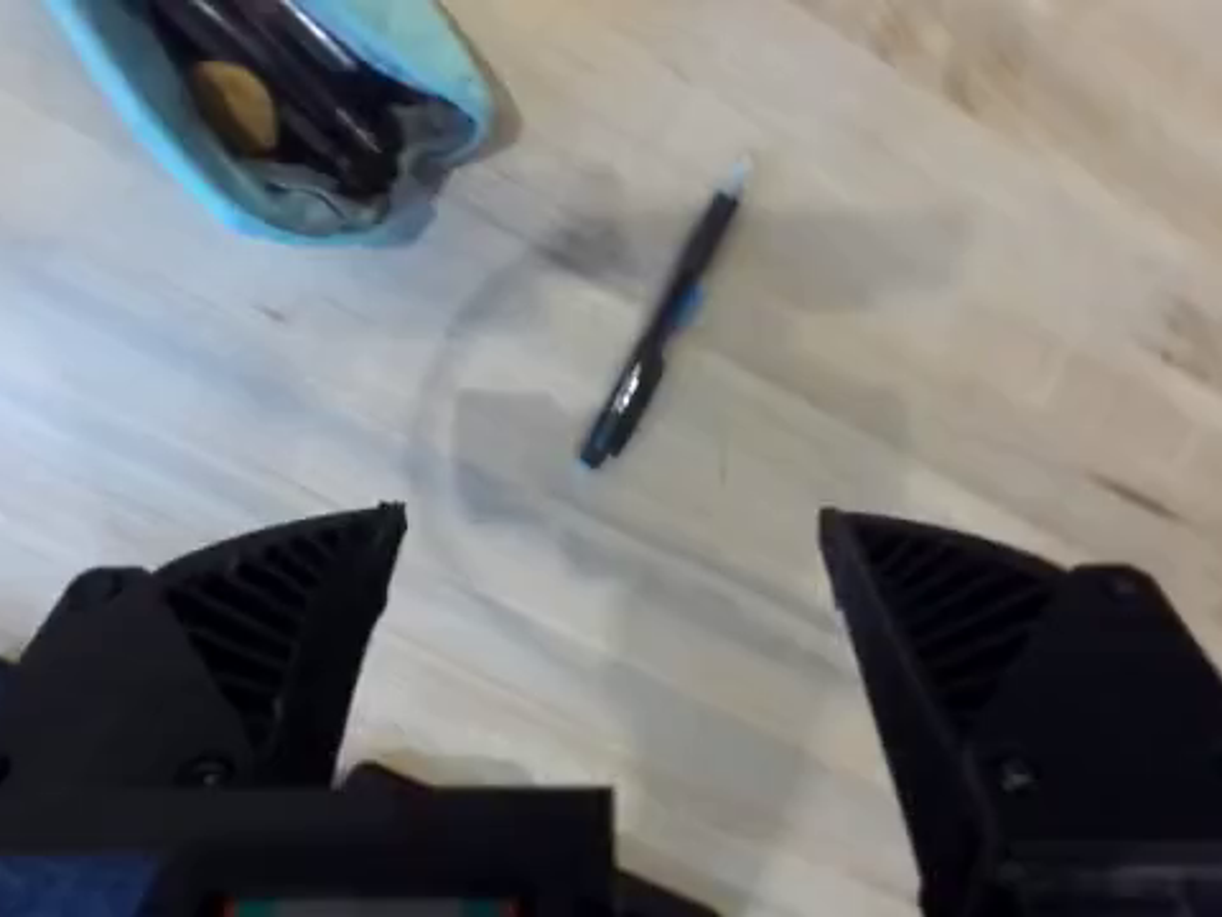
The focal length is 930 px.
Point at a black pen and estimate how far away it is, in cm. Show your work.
Location: (683, 291)
Edge pixels: (593, 466), (750, 161)
Size in pixels = sqrt((750 - 593)^2 + (466 - 161)^2) = 343 px
Physical size ≈ 14.3 cm
Depth = focal length * physical size / size in pixels = 930 * 14.3 / 343 = 38.8 cm
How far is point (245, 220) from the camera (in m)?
0.294
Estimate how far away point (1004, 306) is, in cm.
40.2
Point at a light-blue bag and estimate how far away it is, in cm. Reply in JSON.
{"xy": [327, 225], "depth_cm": 31.8}
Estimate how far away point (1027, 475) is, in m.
0.419
